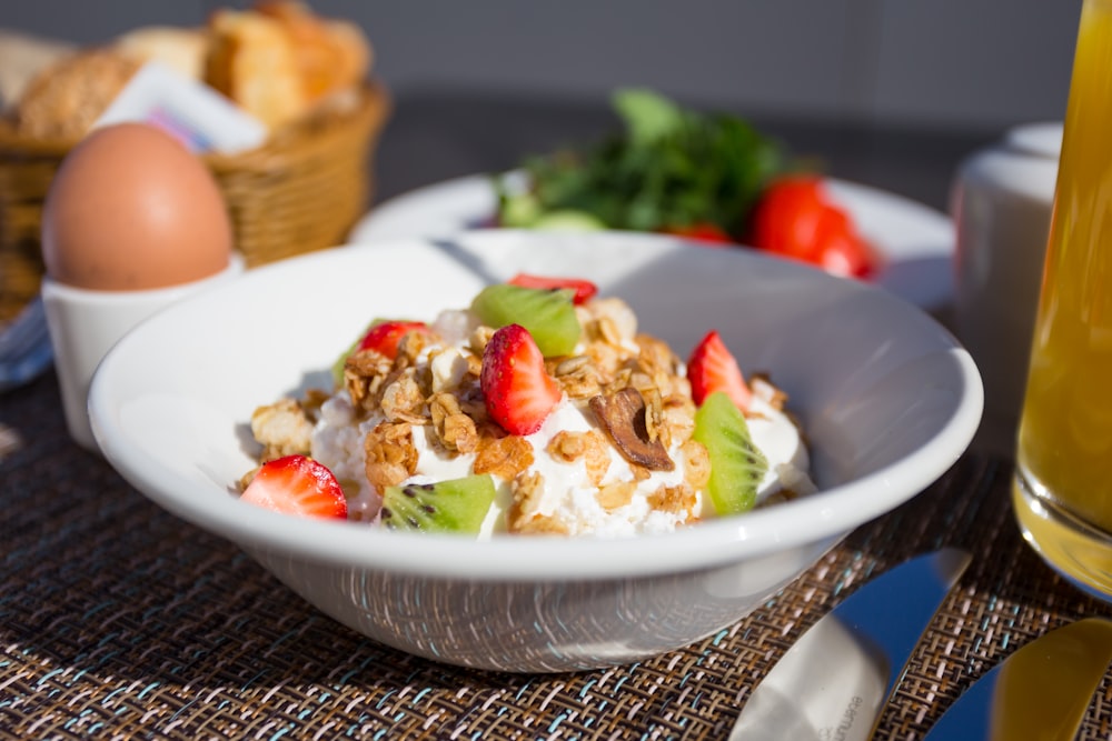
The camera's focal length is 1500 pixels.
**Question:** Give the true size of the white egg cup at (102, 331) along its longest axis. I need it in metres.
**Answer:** close to 0.054 metres

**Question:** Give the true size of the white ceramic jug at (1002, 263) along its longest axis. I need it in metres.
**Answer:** close to 0.083 metres

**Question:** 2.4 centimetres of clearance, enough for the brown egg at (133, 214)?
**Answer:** no

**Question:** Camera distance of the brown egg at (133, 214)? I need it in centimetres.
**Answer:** The depth is 37.8 centimetres.

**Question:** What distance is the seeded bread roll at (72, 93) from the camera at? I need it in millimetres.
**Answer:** It's about 489 millimetres away.

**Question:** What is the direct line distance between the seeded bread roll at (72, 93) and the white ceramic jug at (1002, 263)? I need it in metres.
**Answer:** I get 0.298 metres.

